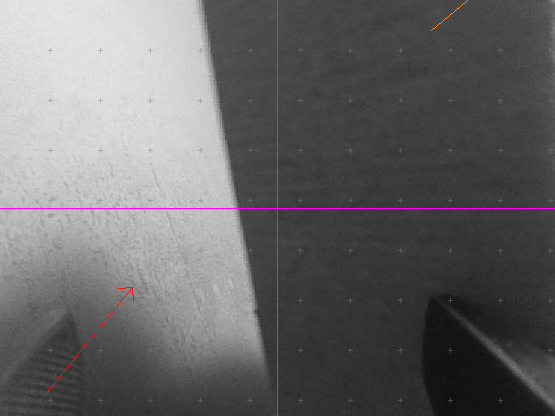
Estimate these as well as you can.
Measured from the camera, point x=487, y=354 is 0.094 metres away.
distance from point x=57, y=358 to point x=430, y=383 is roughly 0.077 metres
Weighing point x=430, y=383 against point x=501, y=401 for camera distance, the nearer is point x=501, y=401.
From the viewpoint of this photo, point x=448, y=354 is 0.108 metres away.
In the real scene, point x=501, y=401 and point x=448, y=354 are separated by 0.018 metres, point to point.
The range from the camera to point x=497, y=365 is 0.091 metres.
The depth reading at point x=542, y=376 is 0.086 metres.
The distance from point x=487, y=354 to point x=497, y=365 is 0.003 metres.
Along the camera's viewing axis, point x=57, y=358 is 0.103 metres out.
